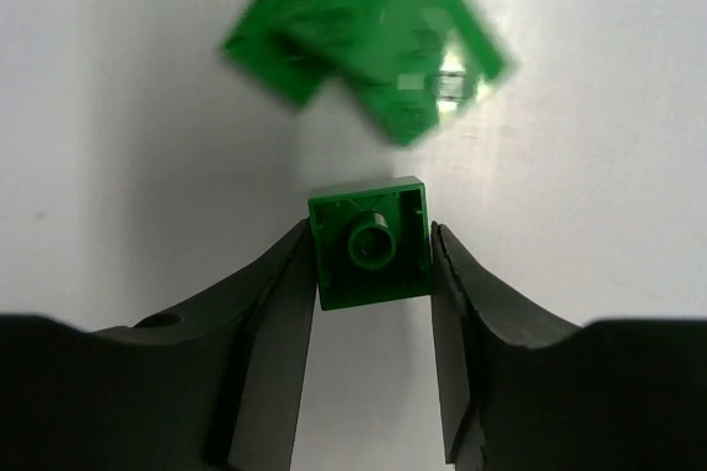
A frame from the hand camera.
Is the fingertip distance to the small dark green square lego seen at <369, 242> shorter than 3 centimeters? yes
